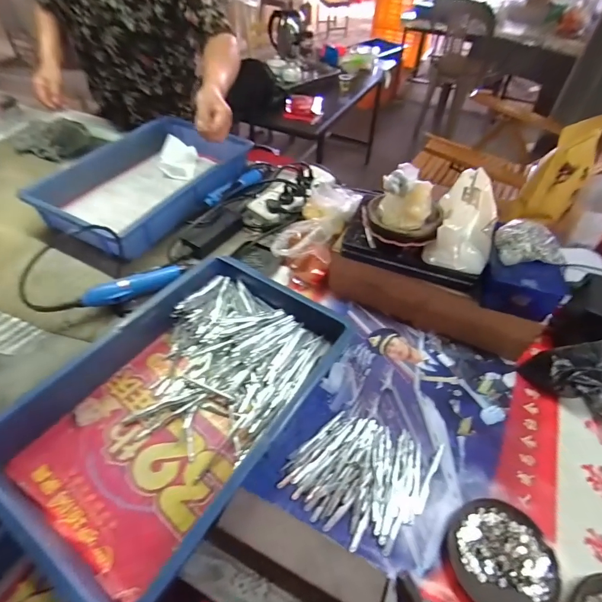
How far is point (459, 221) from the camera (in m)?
0.53
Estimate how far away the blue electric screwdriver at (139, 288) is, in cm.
66.1
